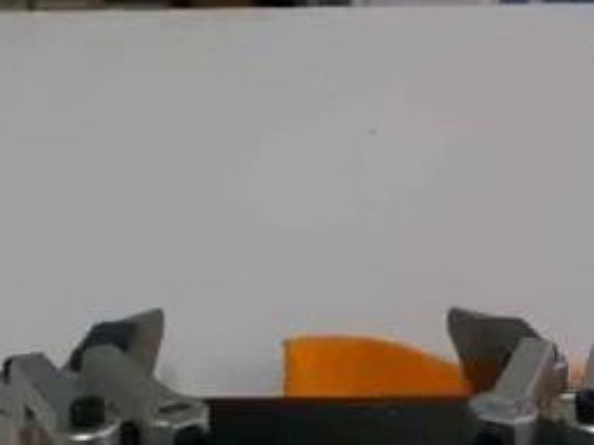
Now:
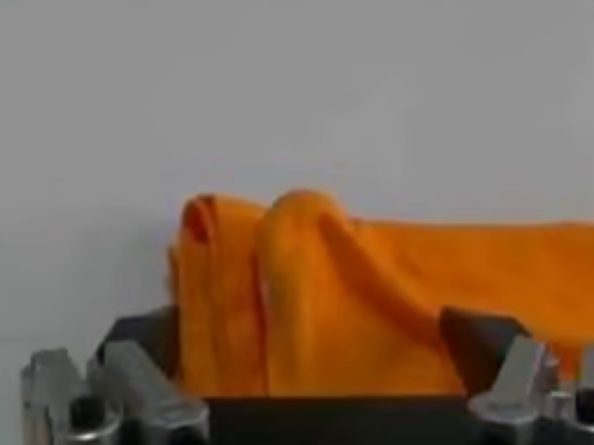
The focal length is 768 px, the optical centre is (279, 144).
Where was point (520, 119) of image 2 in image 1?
out of view
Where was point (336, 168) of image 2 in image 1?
out of view
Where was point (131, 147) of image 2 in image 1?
out of view
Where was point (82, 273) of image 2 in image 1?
out of view
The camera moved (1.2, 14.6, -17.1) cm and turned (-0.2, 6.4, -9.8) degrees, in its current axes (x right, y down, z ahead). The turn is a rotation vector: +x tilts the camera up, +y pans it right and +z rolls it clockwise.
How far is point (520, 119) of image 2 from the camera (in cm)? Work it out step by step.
In image 1: out of view, so can't triangulate
Depth by eye: about 37.6 cm
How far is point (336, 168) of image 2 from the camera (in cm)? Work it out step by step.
In image 1: out of view, so can't triangulate
Depth by eye: about 31.0 cm
